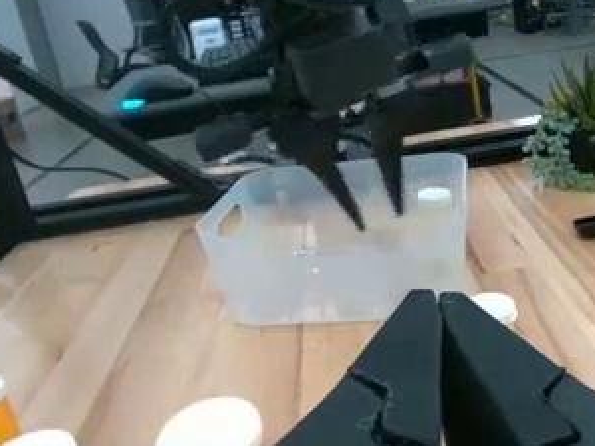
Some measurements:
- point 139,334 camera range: 20.5 inches
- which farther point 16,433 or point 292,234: point 292,234
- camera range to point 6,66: 27.6 inches
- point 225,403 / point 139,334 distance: 9.4 inches
